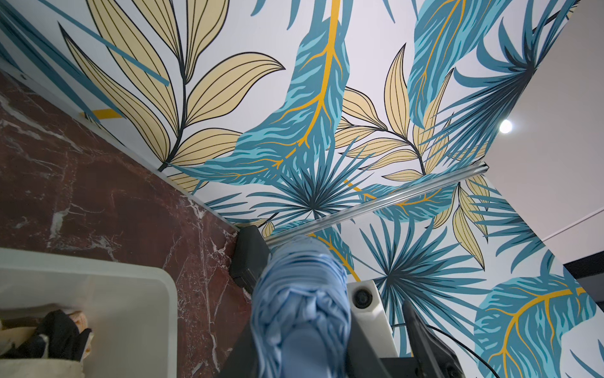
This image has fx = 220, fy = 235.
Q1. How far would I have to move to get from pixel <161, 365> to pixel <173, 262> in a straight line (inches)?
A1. roughly 10.5in

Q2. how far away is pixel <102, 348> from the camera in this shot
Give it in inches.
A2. roughly 8.9in

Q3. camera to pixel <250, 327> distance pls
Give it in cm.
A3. roughly 6.9cm

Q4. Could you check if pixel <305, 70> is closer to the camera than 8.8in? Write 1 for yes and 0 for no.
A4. 0

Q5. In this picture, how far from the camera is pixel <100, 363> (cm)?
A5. roughly 22.1cm

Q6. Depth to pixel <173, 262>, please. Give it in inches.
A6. roughly 17.4in

